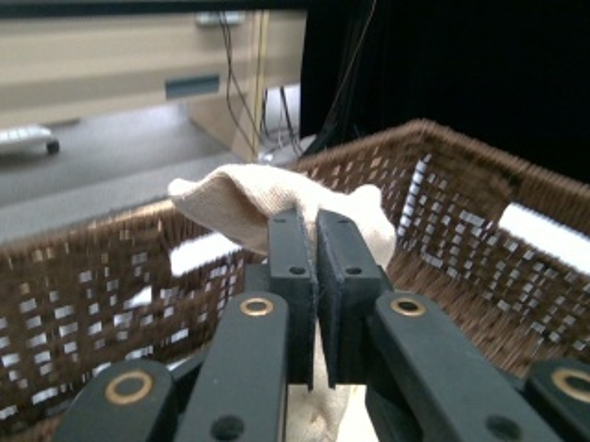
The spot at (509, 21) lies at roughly 116.2 centimetres from the camera.
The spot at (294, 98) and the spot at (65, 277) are 171.6 centimetres apart.
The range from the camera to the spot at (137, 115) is 209.7 centimetres.
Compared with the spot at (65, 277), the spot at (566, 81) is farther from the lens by 90.2 centimetres.
